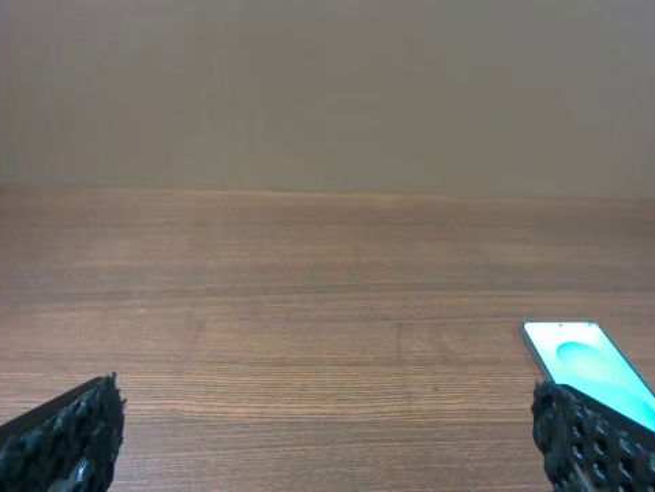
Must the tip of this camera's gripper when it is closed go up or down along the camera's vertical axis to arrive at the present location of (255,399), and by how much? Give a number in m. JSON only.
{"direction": "down", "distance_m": 0.074}

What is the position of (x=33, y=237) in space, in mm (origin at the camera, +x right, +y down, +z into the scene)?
(-330, -10, 500)

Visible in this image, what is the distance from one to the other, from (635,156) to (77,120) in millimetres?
767

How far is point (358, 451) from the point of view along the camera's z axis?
27.8 cm

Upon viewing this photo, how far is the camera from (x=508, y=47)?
21.31 inches

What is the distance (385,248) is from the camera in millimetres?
502

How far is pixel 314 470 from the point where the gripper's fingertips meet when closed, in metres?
0.199

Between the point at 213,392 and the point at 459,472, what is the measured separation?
0.565ft

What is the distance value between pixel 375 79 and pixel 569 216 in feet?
1.043

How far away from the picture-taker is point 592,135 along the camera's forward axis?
1.965 feet

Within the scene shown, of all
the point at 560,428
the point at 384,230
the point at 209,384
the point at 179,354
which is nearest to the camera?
the point at 560,428

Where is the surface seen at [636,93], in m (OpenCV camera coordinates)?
(0.409, -0.201, 0.571)

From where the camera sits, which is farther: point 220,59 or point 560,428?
point 220,59

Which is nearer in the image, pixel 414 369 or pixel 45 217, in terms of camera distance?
pixel 414 369

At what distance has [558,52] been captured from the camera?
0.544 m

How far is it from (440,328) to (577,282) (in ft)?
0.588

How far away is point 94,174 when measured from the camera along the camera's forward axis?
61.9cm

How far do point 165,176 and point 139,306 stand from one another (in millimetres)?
276

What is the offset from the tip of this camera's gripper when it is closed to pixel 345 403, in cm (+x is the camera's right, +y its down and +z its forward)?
(1.2, 7.7, 21.6)

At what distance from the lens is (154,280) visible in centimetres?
43.3

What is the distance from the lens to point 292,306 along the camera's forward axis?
405 mm

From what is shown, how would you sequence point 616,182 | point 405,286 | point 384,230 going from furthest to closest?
point 616,182, point 384,230, point 405,286

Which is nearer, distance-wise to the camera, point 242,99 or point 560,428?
point 560,428

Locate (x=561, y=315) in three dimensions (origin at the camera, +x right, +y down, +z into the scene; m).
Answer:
(0.218, 0.064, 0.405)

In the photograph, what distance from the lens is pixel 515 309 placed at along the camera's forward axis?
1.343 feet

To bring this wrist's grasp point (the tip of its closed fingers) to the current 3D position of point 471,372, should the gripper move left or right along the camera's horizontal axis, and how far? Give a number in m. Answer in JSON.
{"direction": "right", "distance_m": 0.110}

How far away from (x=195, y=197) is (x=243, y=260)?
18.1 cm
